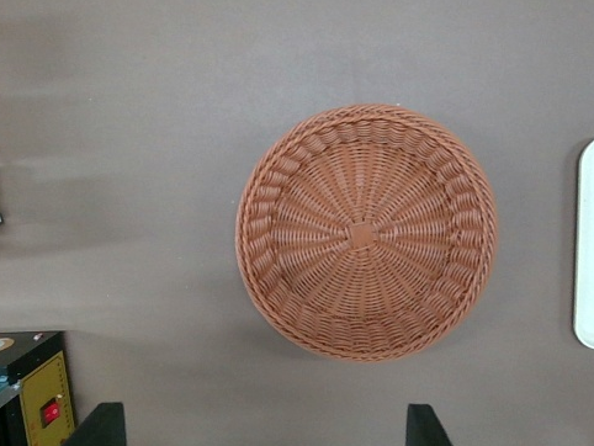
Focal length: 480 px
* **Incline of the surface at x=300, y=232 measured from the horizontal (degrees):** 2
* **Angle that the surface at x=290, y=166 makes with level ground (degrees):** 54
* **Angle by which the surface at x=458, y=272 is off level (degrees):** 52
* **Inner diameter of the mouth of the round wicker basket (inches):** 10.8
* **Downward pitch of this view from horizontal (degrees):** 83
